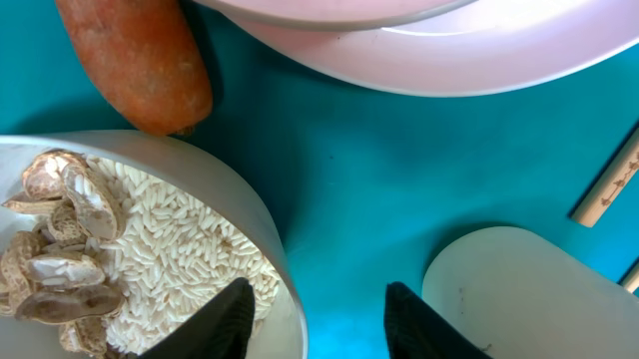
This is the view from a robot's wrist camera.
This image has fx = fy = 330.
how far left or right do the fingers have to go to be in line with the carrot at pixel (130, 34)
From here, 4.3 cm to the left.
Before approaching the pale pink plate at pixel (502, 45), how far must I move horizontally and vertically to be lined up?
I'd say 5.4 cm to the right and 6.6 cm up.
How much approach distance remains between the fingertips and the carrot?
The carrot: 1.0 cm.
